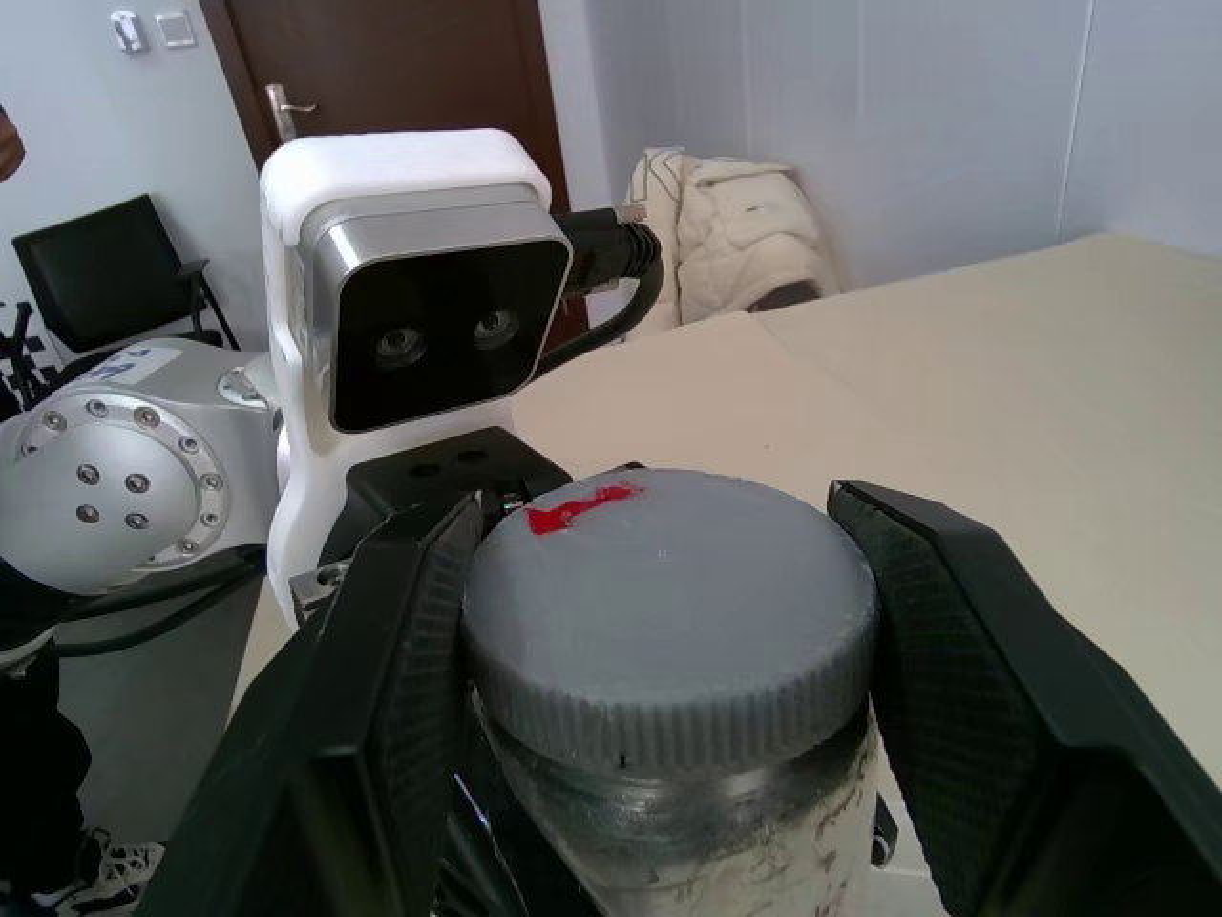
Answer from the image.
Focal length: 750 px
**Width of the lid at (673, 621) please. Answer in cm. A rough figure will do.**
4

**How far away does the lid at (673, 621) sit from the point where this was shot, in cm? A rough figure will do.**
8

